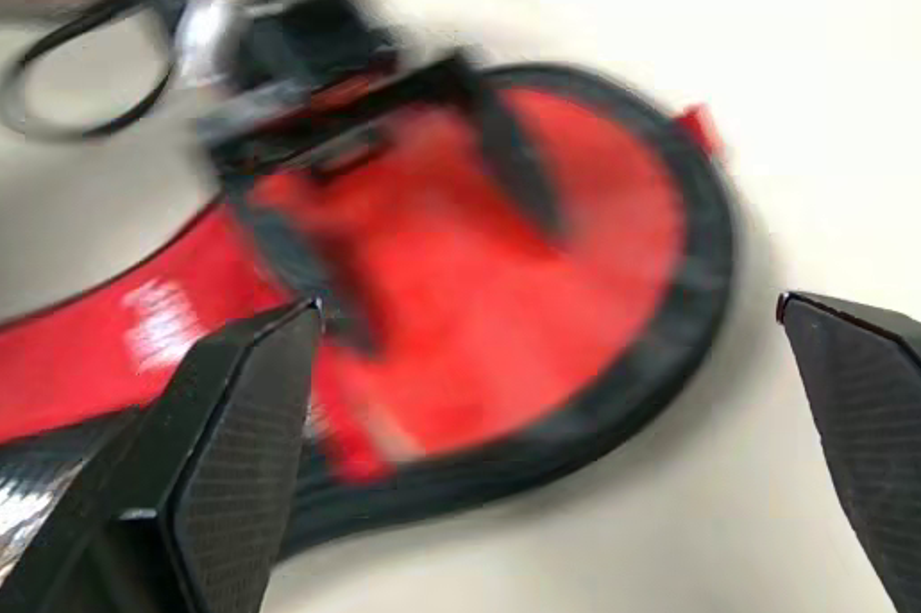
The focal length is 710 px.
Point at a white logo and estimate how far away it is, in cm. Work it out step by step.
Location: (167, 331)
Edges: (127, 341), (191, 309)
Size in the image = √((191 - 127)² + (341 - 309)²) = 72 px
True size ≈ 2.3 cm
Depth = focal length × true size / size in the image = 710 × 2.3 / 72 = 22.7 cm
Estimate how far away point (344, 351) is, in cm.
21.7
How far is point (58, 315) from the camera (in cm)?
24.0
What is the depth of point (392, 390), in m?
0.212
